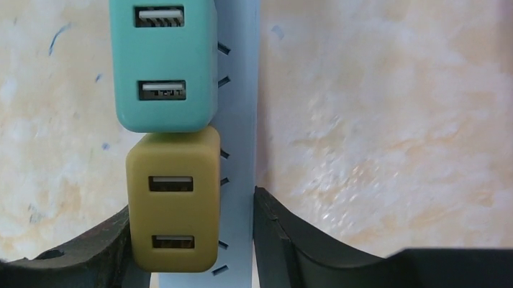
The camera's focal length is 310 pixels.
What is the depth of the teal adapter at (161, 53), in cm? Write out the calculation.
Physical size ≈ 2.7 cm
Opposite edges: (112, 54), (217, 52)
Size in the image = √((217 - 112)² + (54 - 52)²) = 105 px
Distance = focal length × physical size / size in the image = 310 × 2.7 / 105 = 8.0 cm
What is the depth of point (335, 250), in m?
0.07
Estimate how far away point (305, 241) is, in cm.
8.2
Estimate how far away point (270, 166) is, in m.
0.16
